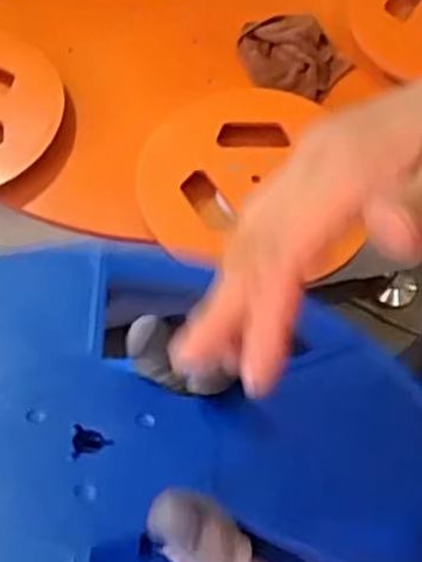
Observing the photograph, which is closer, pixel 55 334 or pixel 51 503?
pixel 51 503

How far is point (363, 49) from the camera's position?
0.99m

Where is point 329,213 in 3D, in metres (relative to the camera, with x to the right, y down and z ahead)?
(0.038, -0.022, 0.246)

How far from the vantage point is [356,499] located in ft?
1.03

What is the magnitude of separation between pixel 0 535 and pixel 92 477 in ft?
0.14

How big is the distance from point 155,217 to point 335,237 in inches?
25.12

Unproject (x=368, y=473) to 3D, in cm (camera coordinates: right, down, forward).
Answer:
(6.3, 7.6, 32.6)

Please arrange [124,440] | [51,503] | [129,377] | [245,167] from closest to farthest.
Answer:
[51,503]
[124,440]
[129,377]
[245,167]

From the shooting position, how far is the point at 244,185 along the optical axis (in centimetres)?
87.9

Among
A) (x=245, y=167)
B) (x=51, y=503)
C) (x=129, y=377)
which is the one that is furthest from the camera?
(x=245, y=167)

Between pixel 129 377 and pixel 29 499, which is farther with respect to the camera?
pixel 129 377

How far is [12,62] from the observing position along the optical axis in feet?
3.17

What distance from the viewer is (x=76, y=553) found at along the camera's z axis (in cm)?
28.3

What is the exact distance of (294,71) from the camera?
3.220ft

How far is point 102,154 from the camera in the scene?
0.92 m

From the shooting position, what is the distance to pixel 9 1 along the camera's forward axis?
1022mm

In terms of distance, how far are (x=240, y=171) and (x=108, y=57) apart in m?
0.27

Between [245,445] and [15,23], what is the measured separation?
32.98 inches

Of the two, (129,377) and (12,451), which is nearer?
(12,451)

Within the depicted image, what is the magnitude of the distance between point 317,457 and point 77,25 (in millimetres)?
838

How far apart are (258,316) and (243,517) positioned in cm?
9.0

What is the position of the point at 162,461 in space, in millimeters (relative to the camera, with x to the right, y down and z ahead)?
(-21, 73, 324)

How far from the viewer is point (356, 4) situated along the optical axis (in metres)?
1.35
